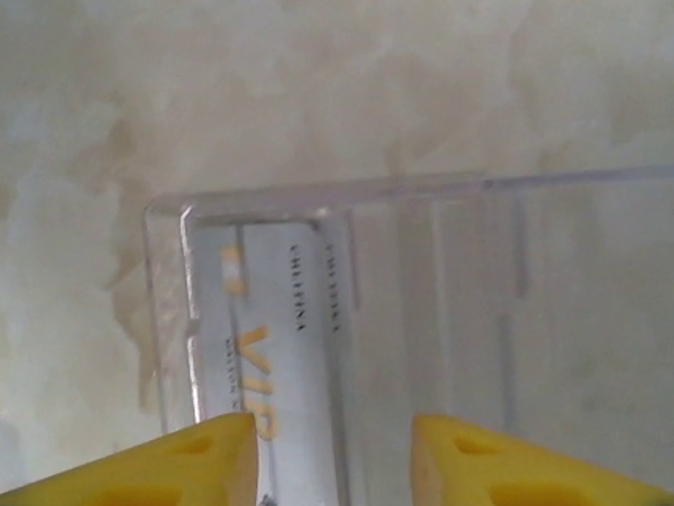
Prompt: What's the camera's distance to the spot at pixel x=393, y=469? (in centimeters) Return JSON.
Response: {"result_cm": 18.2}

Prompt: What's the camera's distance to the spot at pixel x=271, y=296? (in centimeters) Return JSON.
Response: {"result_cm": 13.6}

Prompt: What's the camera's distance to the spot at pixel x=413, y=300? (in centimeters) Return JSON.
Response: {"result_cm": 17.8}

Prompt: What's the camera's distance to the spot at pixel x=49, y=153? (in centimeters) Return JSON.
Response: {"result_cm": 16.6}

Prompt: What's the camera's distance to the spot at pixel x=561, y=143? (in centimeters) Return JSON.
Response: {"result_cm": 17.7}

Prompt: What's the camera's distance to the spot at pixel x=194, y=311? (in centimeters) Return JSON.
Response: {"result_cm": 17.3}

